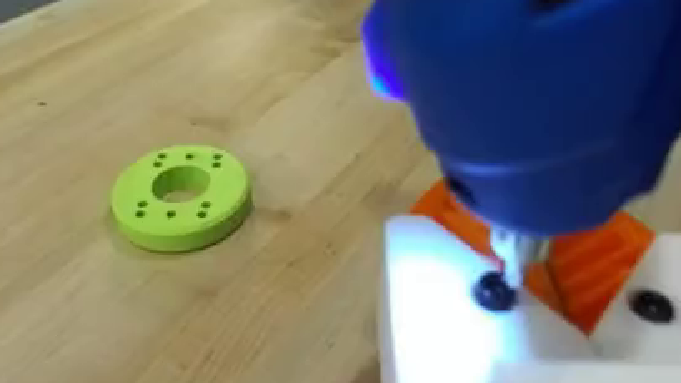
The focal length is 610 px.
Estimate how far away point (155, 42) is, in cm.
59.2
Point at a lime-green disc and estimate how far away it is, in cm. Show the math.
Pixel: (183, 192)
Edges: (111, 207), (249, 190)
Apparent size = √((249 − 111)² + (207 − 190)²) = 139 px
Actual size ≈ 8.6 cm
Distance = focal length × actual size / apparent size = 610 × 8.6 / 139 = 37.7 cm
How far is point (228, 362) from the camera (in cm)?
32.0
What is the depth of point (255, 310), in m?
0.35
